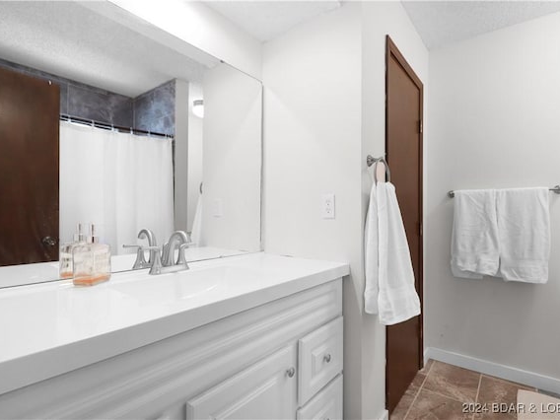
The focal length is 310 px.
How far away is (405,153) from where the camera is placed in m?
1.88

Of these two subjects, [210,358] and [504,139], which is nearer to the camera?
[210,358]

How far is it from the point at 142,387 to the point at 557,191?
7.70 feet

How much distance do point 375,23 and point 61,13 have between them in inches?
50.6

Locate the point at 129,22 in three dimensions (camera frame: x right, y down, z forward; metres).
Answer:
(-0.58, -0.72, 1.20)

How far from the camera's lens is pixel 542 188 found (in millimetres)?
1822

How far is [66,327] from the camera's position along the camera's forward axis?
622 mm

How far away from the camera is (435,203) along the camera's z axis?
2276 millimetres

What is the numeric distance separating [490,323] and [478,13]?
2022mm

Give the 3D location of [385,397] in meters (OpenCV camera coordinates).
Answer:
(0.55, 0.98, 1.59)

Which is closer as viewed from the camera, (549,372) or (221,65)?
(221,65)

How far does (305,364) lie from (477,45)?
2366 millimetres

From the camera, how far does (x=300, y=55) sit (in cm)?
156

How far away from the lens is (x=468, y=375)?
2.06 m

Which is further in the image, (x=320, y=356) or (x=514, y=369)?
(x=514, y=369)

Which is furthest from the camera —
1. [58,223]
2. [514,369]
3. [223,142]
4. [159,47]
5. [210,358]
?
[514,369]

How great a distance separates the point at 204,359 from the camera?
2.53 ft

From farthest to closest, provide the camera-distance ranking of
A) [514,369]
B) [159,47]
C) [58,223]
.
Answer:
[514,369] > [159,47] > [58,223]

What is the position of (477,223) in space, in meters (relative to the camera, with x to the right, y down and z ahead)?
(1.32, 0.09, 2.00)

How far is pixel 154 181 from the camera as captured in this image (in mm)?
1329

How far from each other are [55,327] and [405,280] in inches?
48.4

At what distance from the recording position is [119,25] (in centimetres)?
118

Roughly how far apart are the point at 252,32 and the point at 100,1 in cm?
75
